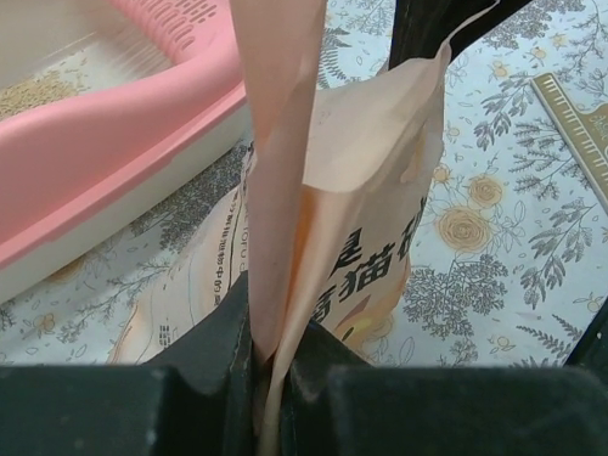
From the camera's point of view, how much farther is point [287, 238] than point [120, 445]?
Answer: Approx. 47 millimetres.
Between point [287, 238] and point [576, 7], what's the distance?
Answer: Approx. 561 millimetres.
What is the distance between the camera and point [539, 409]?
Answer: Approx. 33 millimetres.
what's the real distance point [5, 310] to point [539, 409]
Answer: Approx. 414 millimetres.
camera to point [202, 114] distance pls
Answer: Approx. 341 millimetres.
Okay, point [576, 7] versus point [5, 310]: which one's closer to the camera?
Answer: Point [5, 310].
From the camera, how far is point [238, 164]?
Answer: Approx. 421 millimetres.
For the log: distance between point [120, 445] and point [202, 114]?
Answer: Approx. 327 millimetres.
